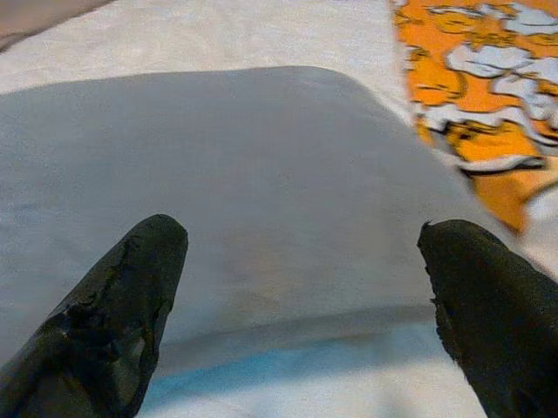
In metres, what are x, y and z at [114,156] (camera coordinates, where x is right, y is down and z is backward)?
(-0.078, -0.025, -0.172)

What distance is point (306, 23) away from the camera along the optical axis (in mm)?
763

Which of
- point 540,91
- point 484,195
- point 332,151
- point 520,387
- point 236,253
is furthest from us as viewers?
point 540,91

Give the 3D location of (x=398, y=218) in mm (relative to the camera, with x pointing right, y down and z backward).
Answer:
(61, 5, -180)

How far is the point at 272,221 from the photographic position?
166 millimetres

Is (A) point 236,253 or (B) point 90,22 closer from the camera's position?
(A) point 236,253

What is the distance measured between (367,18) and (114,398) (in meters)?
0.896

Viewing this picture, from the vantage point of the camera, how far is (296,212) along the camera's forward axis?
16.9 cm

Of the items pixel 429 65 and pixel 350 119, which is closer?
pixel 350 119

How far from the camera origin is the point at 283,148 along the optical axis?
0.187 metres

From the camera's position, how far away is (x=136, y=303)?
0.224ft

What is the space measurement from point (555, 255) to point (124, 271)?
1.157 feet

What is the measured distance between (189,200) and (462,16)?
874 millimetres

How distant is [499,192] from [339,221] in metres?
0.235

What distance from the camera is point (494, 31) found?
0.718m

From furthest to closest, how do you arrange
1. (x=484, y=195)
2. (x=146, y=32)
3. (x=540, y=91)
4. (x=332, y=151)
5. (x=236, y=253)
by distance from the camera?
1. (x=146, y=32)
2. (x=540, y=91)
3. (x=484, y=195)
4. (x=332, y=151)
5. (x=236, y=253)

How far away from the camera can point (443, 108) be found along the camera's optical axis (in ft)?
1.598

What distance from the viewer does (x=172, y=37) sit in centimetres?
69.5

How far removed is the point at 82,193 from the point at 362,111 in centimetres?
17.0

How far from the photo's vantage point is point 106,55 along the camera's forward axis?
62.5cm

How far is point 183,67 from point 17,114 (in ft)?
1.452

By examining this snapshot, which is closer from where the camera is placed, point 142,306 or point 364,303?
point 142,306

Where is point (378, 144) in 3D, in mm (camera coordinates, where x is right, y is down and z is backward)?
(59, -37, -207)
